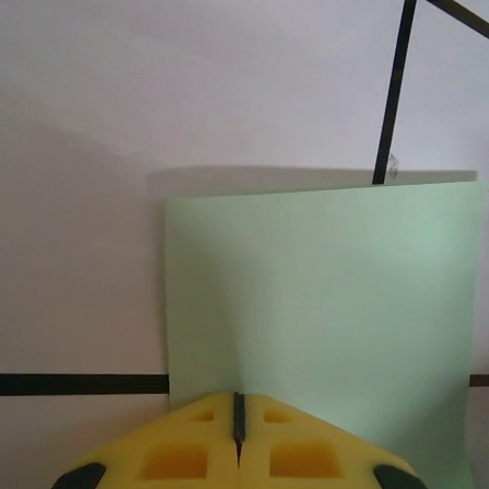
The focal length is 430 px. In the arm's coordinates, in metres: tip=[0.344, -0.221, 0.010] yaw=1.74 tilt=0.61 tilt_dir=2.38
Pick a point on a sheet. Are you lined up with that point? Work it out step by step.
Sheet: pixel (323, 290)
Where the gripper would land, going straight down: (235, 412)
Offset right in the image ≈ 0.023 m
Offset up in the image ≈ 0.026 m
Image right, in the arm's axes = (cos(yaw), sin(yaw)) = (cos(1.74), sin(1.74)) = (-0.168, 0.986)
Image up, in the arm's axes = (-sin(yaw), cos(yaw)) = (-0.986, -0.168)
Move = offset right * image right + offset up * image up = 0.023 * (-0.168, 0.986) + 0.026 * (-0.986, -0.168) = (-0.029, 0.018) m
Target = tip + move = (0.344, -0.221) + (-0.029, 0.018) = (0.315, -0.203) m
Distance to move = sqrt((-0.029)^2 + 0.018^2) = 0.034 m
Lined up (within 0.02 m)? 0.034 >= 0.02, so no
